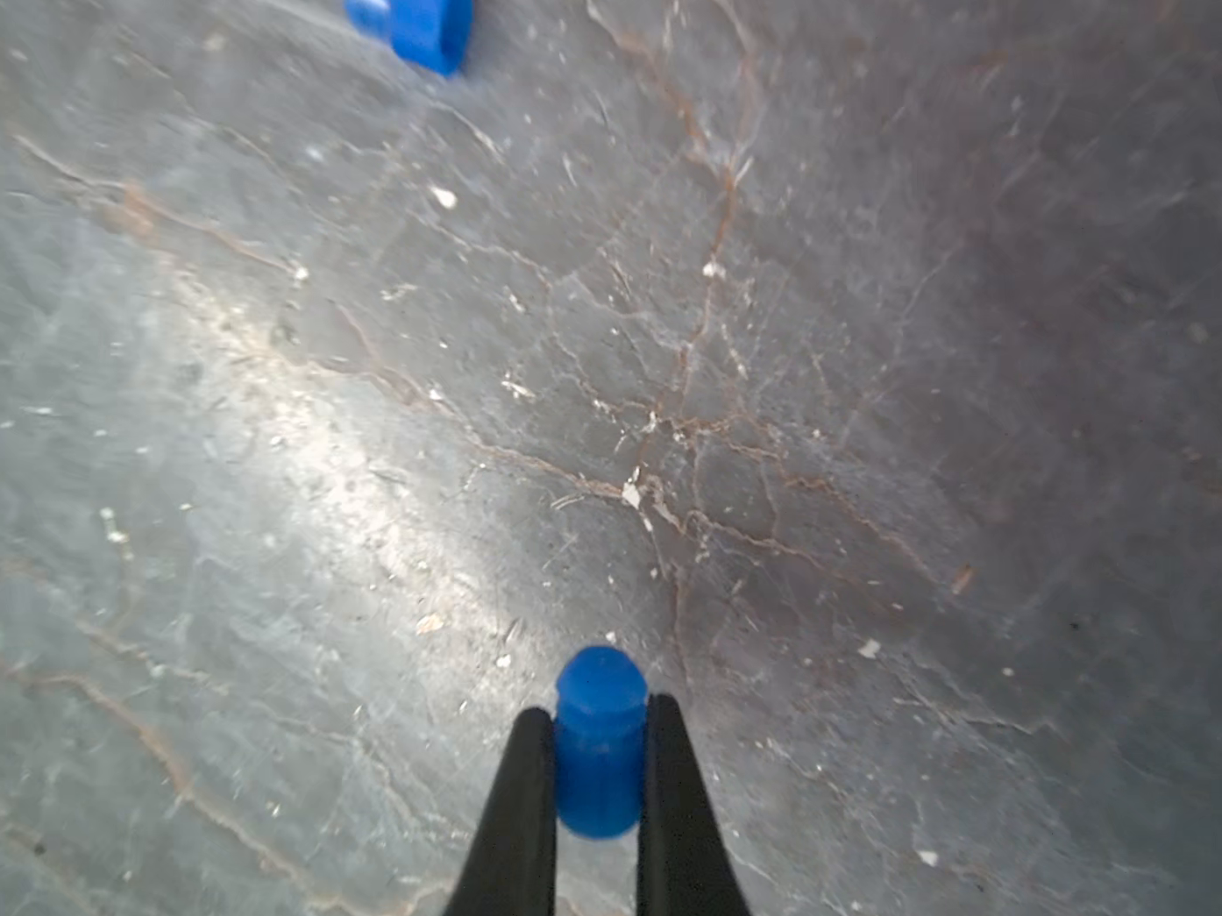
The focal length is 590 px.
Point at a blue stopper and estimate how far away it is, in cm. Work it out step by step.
Pixel: (603, 686)
Edges: (555, 740), (643, 744)
Size in the image = √((643 − 555)² + (744 − 740)²) = 88 px
Real size ≈ 1.3 cm
Distance = focal length × real size / size in the image = 590 × 1.3 / 88 = 8.7 cm
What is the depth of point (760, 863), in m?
0.143
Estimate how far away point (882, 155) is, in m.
0.121
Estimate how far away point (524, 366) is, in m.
0.128
